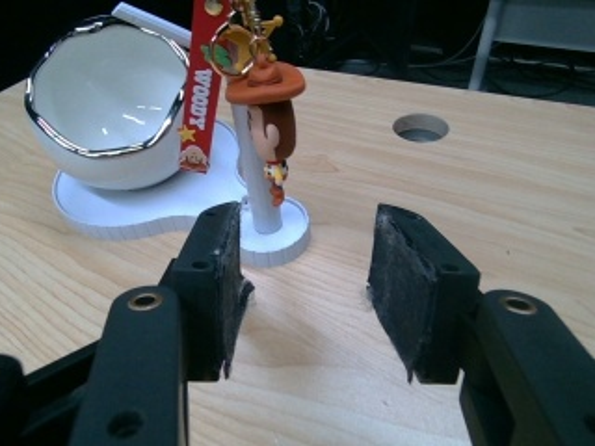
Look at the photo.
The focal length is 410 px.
straight-line distance the bowl at <108, 103> to the point at <235, 409>: 0.278 m.
the bowl at <108, 103> distance from lens: 0.345 m.
closest to lens, the point at <530, 227> or the point at <259, 49>: The point at <259, 49>.
camera depth of the point at <155, 313>: 0.065 m.
depth of the point at <67, 80>: 0.313 m.
farthest of the point at <296, 175> and the point at <235, 409>: The point at <296, 175>.
distance from camera to the point at <430, 136>: 0.397 m.
distance between the point at <530, 227> and the point at <259, 49>: 0.222 m.
